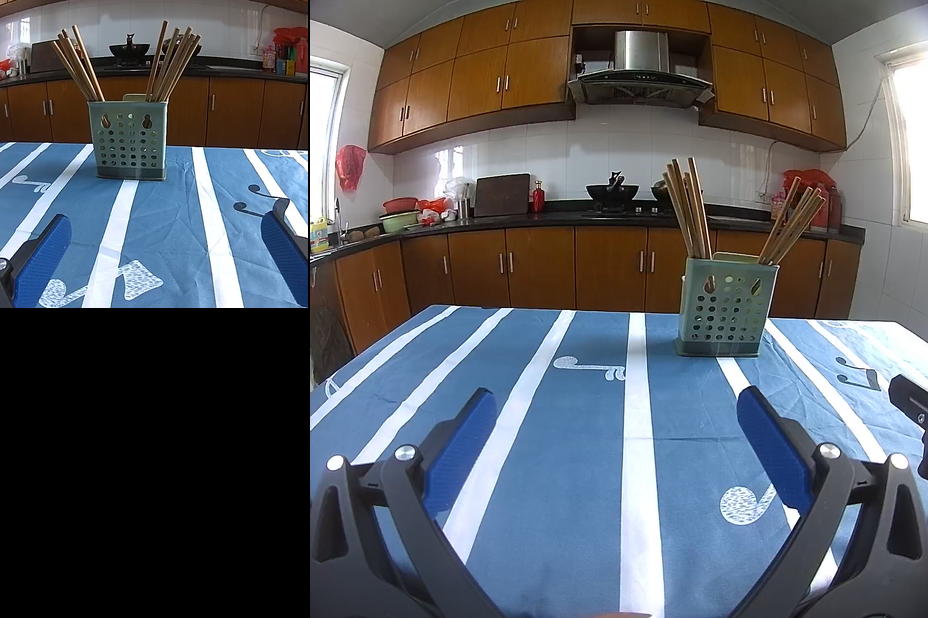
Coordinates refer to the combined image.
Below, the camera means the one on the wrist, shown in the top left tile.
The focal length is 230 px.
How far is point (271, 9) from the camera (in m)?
1.786
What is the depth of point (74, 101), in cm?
149.7
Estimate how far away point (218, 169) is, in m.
0.464
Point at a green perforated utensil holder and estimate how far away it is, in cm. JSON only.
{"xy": [130, 145], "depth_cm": 39.3}
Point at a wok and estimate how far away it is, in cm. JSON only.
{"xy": [129, 51], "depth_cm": 155.1}
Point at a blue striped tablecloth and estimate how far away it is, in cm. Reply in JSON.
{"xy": [186, 242], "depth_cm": 27.3}
